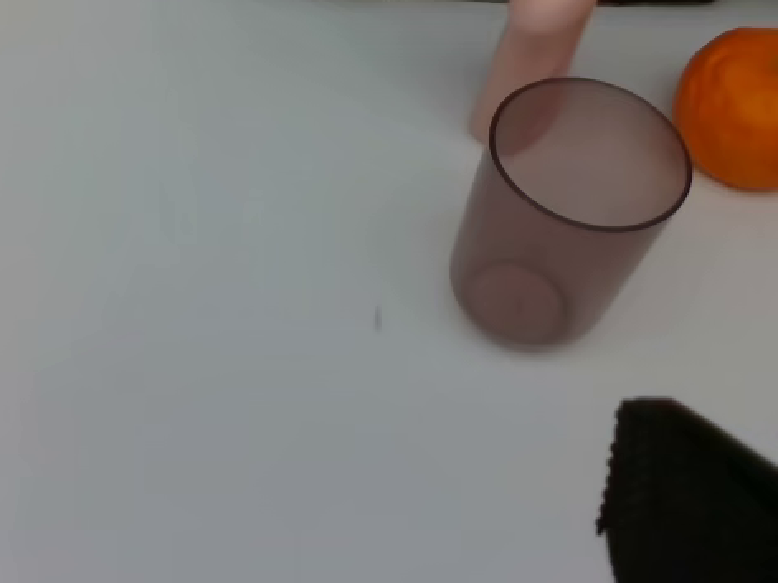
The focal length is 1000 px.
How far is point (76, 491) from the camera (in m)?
0.37
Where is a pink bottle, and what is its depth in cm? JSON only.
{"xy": [545, 22], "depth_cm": 41.0}
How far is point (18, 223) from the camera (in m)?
0.43
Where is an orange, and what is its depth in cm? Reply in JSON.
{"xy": [732, 106], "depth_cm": 43.3}
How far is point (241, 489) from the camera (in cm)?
37.1
